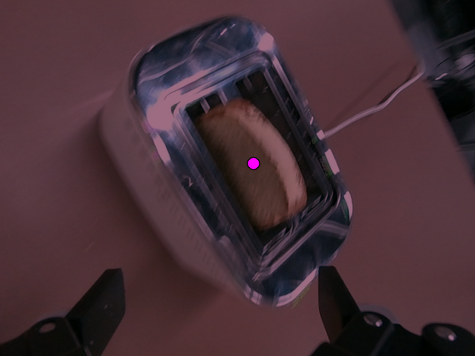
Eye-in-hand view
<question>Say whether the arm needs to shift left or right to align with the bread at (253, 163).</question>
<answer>Right, that's it.</answer>
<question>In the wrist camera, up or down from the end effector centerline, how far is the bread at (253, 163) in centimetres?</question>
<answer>A correction of 4.0 centimeters up.</answer>
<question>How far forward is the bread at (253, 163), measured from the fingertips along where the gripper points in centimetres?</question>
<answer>About 10.2 centimeters along the axis.</answer>
